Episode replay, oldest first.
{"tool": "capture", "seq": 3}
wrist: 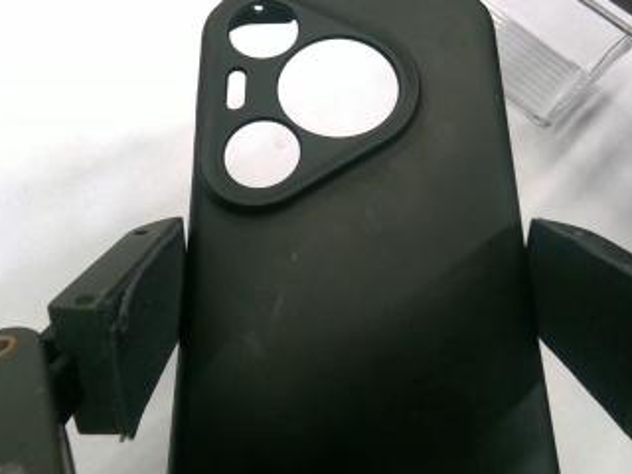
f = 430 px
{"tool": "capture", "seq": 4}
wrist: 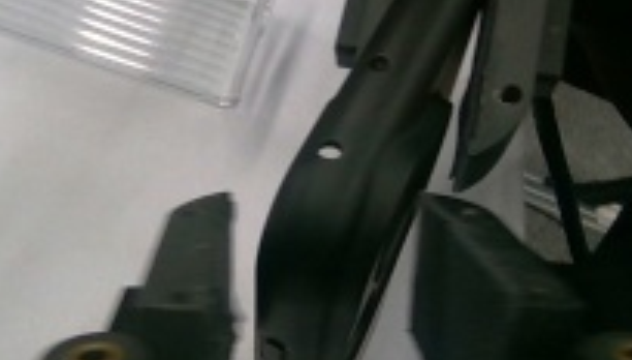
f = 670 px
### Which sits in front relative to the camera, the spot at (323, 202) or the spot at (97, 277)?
the spot at (323, 202)

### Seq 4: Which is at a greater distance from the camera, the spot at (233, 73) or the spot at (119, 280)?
the spot at (233, 73)

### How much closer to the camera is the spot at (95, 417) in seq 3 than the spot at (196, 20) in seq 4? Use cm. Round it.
30 cm

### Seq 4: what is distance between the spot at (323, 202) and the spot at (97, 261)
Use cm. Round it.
19 cm

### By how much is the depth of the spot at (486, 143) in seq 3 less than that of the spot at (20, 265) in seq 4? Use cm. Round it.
14 cm

